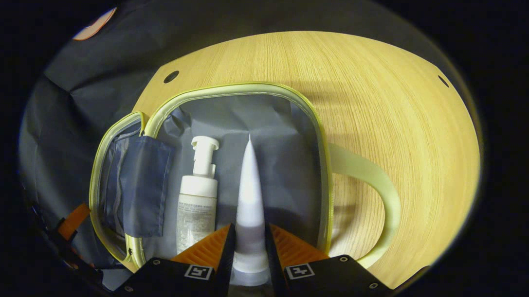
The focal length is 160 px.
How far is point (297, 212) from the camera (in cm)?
16.1
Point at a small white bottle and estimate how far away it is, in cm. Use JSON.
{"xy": [198, 184], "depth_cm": 17.2}
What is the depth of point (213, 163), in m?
0.207
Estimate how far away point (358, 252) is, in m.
0.135
